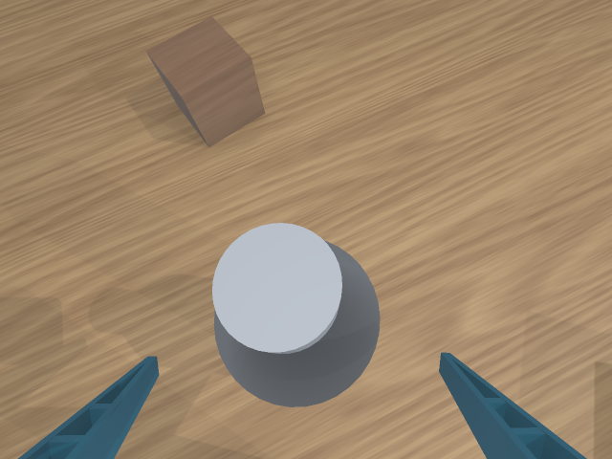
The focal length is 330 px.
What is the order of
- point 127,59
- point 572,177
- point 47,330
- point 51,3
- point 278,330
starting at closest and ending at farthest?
point 278,330, point 47,330, point 572,177, point 127,59, point 51,3

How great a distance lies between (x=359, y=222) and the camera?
0.859 feet

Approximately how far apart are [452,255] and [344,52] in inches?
8.88

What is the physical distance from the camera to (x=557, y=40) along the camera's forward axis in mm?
320

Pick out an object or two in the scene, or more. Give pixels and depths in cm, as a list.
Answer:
- cube (209, 79): 24.6 cm
- bottle (289, 311): 7.4 cm

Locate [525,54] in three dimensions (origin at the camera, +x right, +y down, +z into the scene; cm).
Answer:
(21.0, -16.8, 31.7)

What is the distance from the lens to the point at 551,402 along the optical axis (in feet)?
0.684

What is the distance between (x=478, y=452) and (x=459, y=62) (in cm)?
32.0

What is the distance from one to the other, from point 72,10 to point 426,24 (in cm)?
39.7

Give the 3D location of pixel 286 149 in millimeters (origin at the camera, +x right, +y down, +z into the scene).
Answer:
(-17, -70, 292)

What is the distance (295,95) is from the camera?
31.4 centimetres

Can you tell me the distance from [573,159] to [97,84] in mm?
444

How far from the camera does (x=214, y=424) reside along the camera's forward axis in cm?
21.5

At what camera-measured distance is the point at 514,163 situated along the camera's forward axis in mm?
273

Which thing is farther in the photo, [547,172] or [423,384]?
[547,172]

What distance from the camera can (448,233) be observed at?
0.254 m

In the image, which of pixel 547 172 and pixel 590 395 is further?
pixel 547 172

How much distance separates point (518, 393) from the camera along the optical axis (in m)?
0.211
